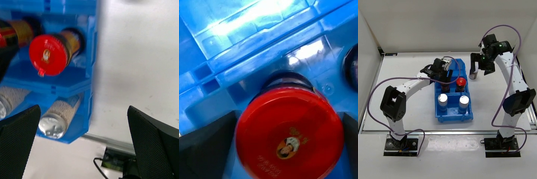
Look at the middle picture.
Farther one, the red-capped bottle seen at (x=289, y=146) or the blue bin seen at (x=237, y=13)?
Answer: the blue bin
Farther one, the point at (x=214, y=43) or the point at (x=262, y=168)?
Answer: the point at (x=214, y=43)
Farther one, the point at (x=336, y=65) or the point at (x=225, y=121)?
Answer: the point at (x=336, y=65)
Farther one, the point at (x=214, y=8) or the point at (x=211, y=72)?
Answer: the point at (x=214, y=8)
